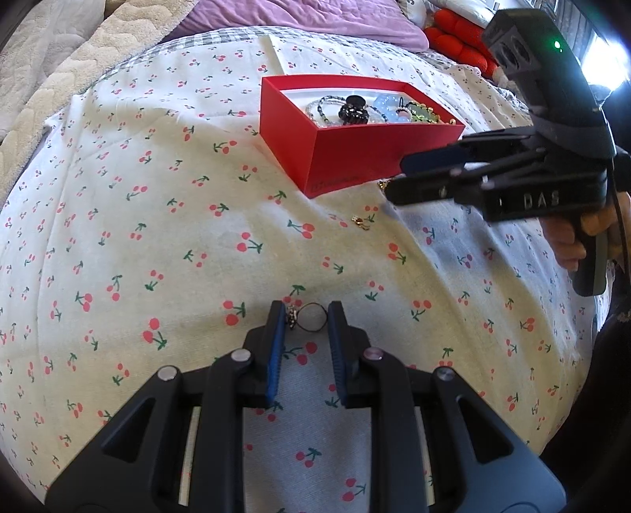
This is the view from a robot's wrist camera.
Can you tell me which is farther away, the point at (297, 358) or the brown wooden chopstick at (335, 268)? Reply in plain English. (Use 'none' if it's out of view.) none
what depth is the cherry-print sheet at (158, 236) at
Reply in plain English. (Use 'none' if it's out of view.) The range from the camera to the cherry-print sheet at (158, 236) is 13.4 cm.
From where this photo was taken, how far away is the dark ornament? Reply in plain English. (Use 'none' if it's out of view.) The dark ornament appears at a camera distance of 12.3 cm.
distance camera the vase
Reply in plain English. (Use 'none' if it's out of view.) none
